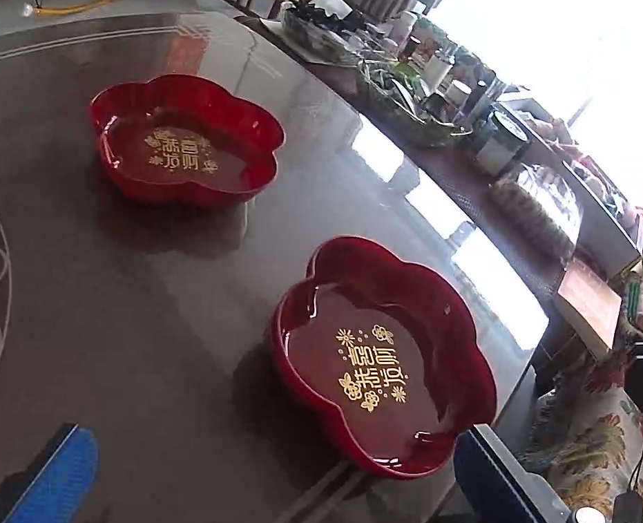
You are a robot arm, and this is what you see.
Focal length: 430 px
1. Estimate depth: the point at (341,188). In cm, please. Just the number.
44.9
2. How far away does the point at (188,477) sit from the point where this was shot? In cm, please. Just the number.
21.3
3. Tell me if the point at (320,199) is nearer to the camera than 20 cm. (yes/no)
no
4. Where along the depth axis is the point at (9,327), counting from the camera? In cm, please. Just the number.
21.3
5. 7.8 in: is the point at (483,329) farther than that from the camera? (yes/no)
yes
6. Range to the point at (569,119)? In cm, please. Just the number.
250.6
